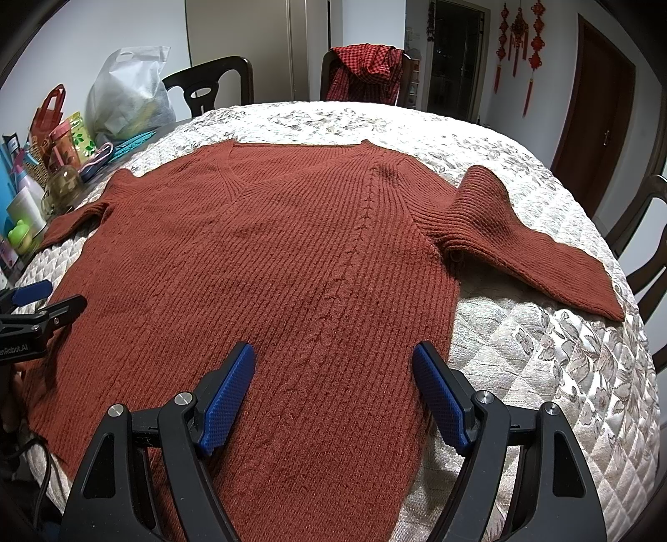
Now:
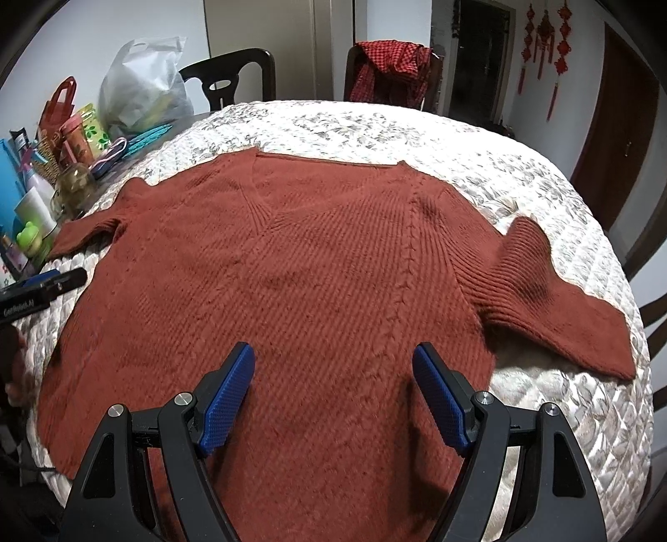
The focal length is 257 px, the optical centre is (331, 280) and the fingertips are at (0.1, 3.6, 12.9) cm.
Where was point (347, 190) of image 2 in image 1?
[313, 164]
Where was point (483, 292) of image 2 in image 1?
[438, 225]
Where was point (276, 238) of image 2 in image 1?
[248, 202]
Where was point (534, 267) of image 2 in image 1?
[489, 204]
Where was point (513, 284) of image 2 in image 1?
[469, 217]
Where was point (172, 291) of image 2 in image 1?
[153, 250]
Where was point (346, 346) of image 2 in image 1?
[306, 274]
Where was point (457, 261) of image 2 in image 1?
[414, 206]
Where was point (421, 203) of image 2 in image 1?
[380, 168]
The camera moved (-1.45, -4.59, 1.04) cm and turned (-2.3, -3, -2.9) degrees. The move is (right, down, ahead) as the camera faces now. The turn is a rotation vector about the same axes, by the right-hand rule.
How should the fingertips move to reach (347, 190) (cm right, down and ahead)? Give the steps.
Same point in image 1: (313, 164)
Lens distortion: too large to triangulate
Depth ≈ 23.7 cm
Right of the camera ≈ 1.5 cm
Down from the camera ≈ -8.7 cm
From the fingertips = (right, down, depth) - fingertips = (1.5, -8.7, 23.7) - (0.1, 3.6, 12.9) = (1.4, -12.3, 10.8) cm
Between the fingers? no
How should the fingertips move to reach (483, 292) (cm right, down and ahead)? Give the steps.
Same point in image 1: (438, 225)
Lens distortion: too large to triangulate
Depth ≈ 14.1 cm
Right of the camera ≈ 9.5 cm
Down from the camera ≈ 0.8 cm
From the fingertips = (right, down, depth) - fingertips = (9.5, 0.8, 14.1) - (0.1, 3.6, 12.9) = (9.4, -2.8, 1.2) cm
Between the fingers? no
